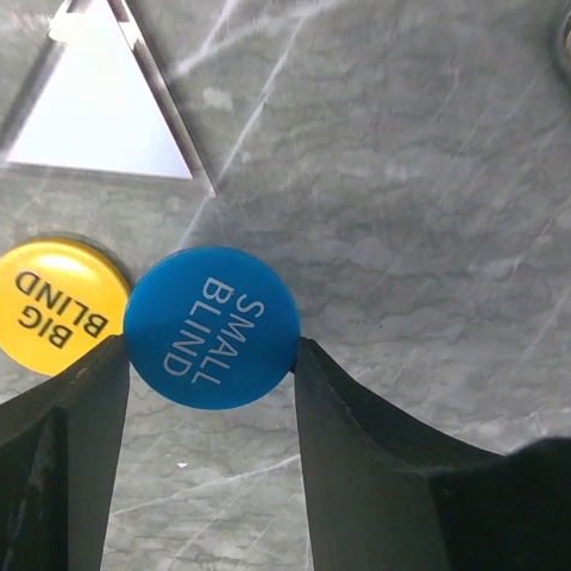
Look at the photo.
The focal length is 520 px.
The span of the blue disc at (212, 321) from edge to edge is 4.7 cm.
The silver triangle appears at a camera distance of 14.7 cm.
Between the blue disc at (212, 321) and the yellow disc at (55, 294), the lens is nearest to the blue disc.
